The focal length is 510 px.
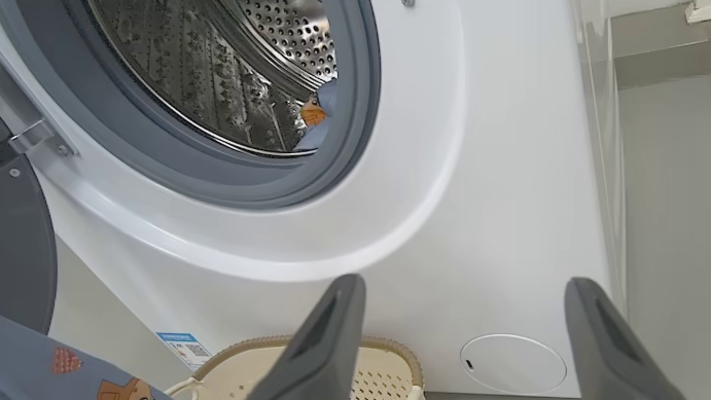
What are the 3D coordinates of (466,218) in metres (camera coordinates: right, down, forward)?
(0.087, 0.014, 0.382)

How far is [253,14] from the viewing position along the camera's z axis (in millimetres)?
754

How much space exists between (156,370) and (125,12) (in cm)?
52.2

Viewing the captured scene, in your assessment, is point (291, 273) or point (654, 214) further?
point (654, 214)

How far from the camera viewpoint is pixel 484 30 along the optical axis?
288 millimetres

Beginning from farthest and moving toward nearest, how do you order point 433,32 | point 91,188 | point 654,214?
point 654,214 > point 91,188 > point 433,32

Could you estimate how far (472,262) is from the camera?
408 millimetres

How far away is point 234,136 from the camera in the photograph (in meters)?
0.593

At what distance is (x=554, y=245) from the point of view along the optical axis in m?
0.365

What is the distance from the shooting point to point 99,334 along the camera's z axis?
96.9 centimetres

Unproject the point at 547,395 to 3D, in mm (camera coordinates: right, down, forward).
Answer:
(198, 202, 489)

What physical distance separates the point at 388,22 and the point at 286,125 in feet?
1.008

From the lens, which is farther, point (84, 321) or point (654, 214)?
point (84, 321)

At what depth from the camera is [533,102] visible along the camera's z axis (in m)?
0.302

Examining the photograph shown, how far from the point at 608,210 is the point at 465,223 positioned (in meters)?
0.110

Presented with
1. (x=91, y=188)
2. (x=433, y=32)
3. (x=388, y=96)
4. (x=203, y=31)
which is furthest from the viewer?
(x=203, y=31)

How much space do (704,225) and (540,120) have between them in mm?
452

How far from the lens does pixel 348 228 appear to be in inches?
18.32

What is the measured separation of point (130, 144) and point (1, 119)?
10.8cm

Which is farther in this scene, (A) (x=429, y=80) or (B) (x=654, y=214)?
(B) (x=654, y=214)

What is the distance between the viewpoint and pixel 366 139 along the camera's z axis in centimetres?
40.1

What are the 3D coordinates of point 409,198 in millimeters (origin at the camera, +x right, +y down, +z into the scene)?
(45, -2, 411)

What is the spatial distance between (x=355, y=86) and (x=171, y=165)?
23.8cm
